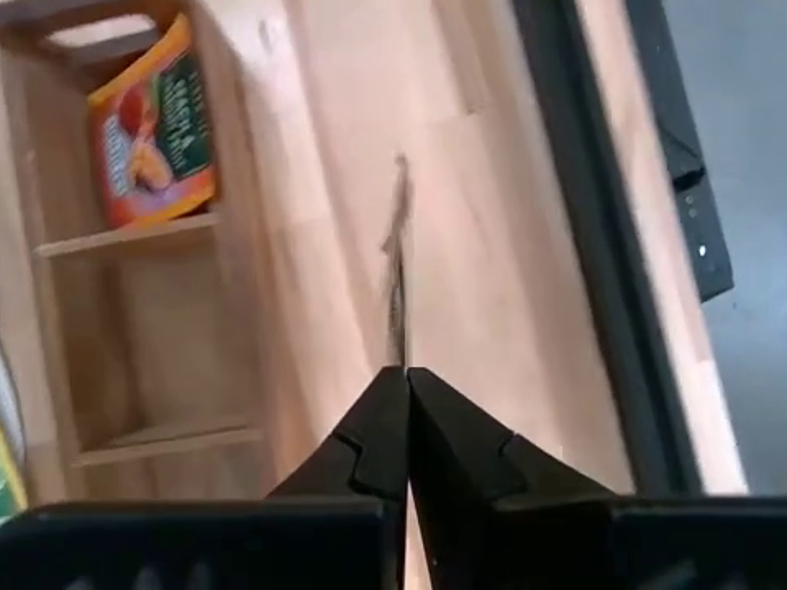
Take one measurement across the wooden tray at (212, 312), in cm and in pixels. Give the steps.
Real size ~ 25.8 cm
Opposite edges: (28, 250), (682, 242)
Size in pixels = sqrt((682 - 28)**2 + (250 - 242)**2) = 654 px
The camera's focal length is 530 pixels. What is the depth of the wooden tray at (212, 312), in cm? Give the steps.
Depth = focal length * real size / size in pixels = 530 * 25.8 / 654 = 20.9 cm
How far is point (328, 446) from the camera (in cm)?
7.0
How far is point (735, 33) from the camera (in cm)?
100.8
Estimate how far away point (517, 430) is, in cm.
22.3
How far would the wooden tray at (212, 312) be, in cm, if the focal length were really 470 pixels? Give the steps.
Depth = focal length * real size / size in pixels = 470 * 25.8 / 654 = 18.5 cm
